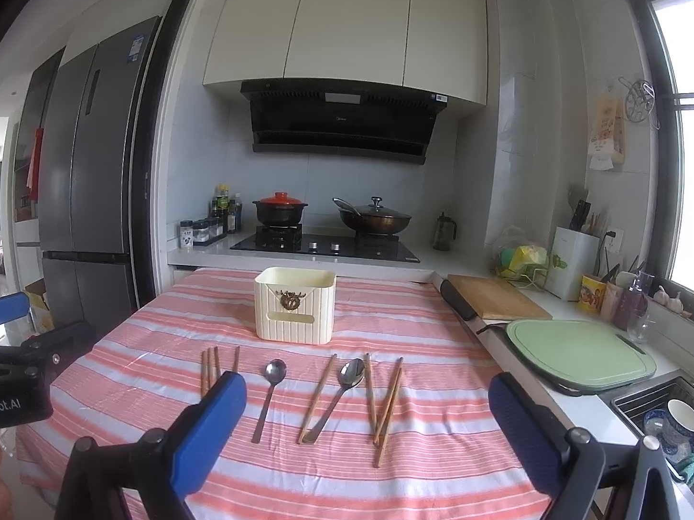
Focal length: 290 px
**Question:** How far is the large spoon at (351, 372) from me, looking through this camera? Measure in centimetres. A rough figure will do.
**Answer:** 49 centimetres

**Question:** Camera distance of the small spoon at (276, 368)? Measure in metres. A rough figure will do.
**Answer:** 0.47 metres

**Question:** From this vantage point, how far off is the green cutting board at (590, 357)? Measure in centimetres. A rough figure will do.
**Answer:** 47 centimetres

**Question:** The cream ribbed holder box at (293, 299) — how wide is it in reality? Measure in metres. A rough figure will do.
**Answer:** 0.16 metres

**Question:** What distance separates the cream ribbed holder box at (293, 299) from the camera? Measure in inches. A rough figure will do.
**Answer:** 22 inches

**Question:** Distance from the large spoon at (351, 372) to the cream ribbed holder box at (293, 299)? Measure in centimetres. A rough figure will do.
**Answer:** 18 centimetres

